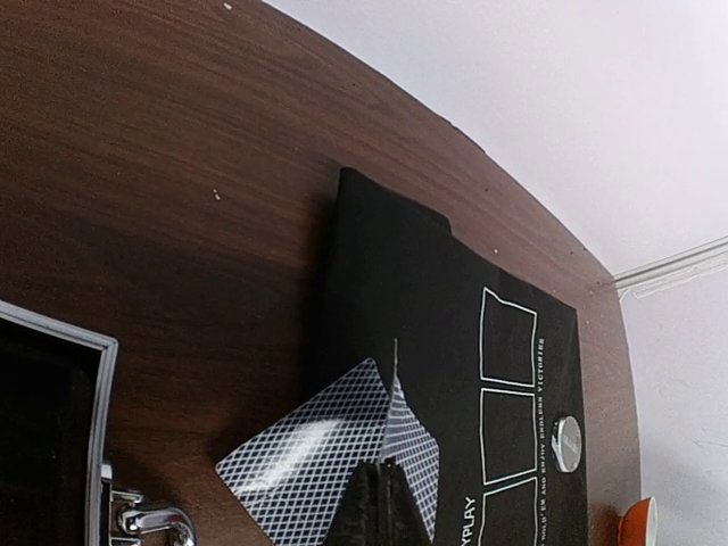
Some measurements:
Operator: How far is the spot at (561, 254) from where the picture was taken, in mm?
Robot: 506 mm
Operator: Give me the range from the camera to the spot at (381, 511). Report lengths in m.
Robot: 0.070 m
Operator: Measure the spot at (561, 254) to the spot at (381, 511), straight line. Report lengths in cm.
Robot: 51.9 cm
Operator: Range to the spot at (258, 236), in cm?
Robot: 18.1 cm
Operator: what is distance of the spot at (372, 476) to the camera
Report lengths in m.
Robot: 0.083 m
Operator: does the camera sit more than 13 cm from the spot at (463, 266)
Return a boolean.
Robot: True
